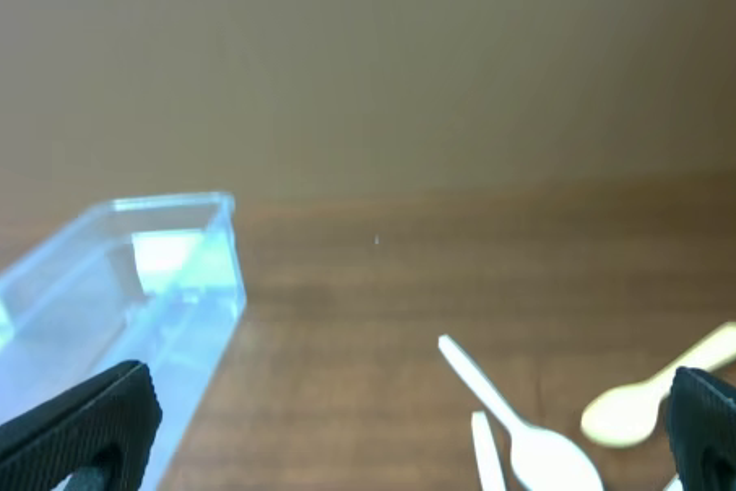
If we only count the gripper's forward direction, how far is the white spoon @ 551,464 from the fingertips?
A) 0.14 meters B) 0.20 meters
-> A
The white spoon @ 551,464, relative to the gripper: left side or right side?
A) left B) right
-> B
In the wrist camera's image, what's the vertical gap between the white spoon @ 551,464 and the gripper's pointing direction?
A) 0.19 meters up B) 0.19 meters down
-> B
